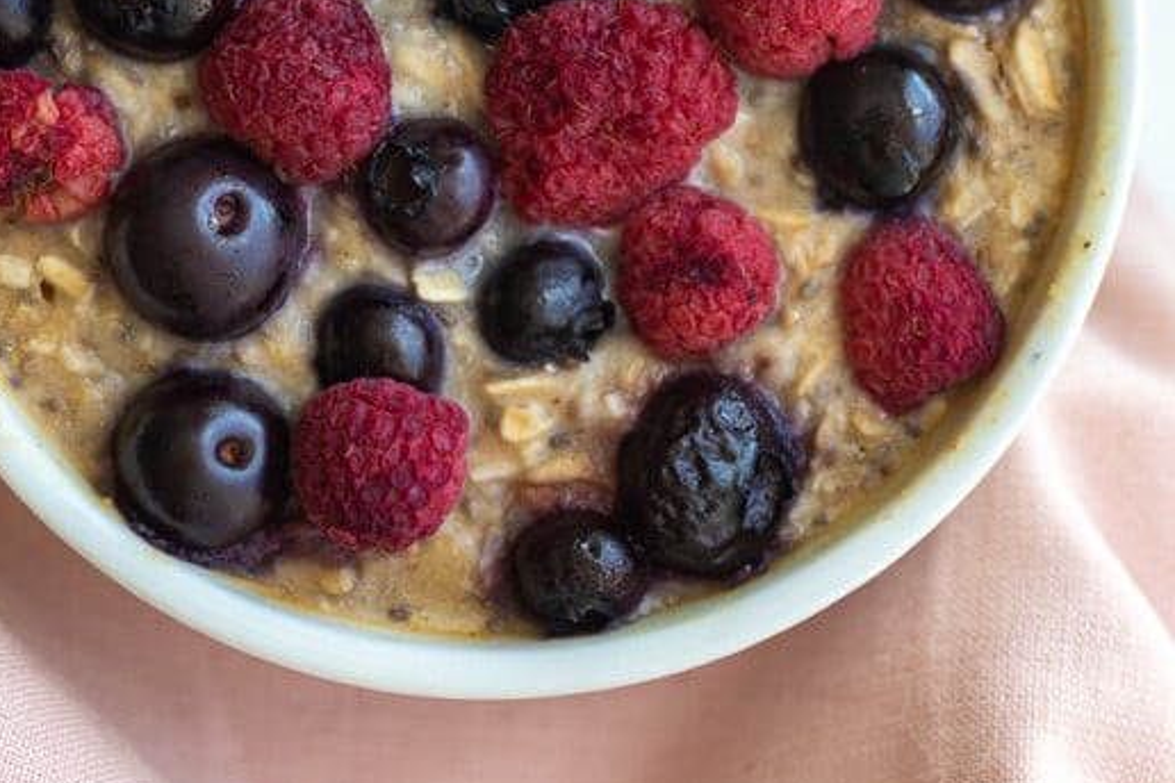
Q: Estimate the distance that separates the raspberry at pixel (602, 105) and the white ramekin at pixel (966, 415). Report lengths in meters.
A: About 0.041 m apart.
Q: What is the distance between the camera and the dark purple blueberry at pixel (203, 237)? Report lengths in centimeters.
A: Roughly 25.7 cm from the viewpoint.
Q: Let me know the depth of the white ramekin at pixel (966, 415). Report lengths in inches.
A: It's 10.6 in away.
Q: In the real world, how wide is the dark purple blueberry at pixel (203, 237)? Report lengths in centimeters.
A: The dark purple blueberry at pixel (203, 237): about 1.6 cm.
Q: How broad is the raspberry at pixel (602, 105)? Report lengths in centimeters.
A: About 1.9 cm across.
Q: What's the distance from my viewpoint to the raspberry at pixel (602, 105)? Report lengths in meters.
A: I'd estimate 0.258 m.
